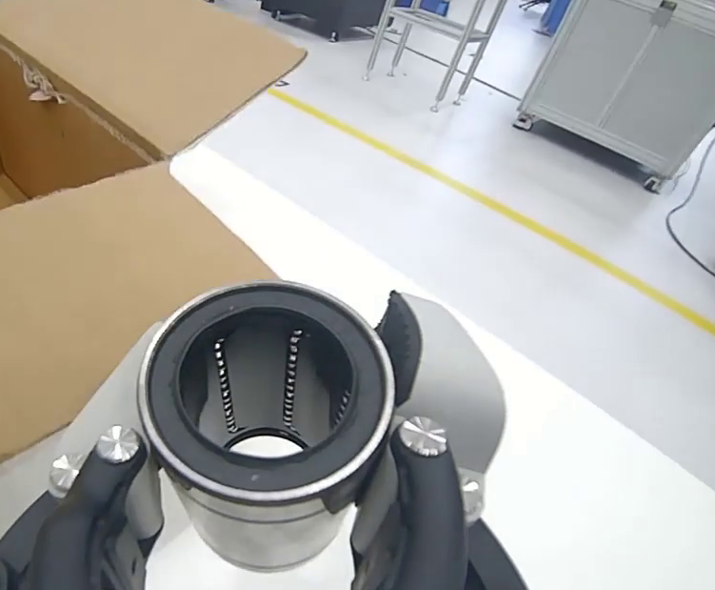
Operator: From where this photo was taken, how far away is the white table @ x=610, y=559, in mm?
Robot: 343 mm
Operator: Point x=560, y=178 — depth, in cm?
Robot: 278.4 cm
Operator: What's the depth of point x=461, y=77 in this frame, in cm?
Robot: 389.1 cm
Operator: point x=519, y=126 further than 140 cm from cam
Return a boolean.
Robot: True
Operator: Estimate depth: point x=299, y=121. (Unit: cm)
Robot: 244.0 cm
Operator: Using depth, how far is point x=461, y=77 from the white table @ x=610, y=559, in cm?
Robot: 405.8 cm
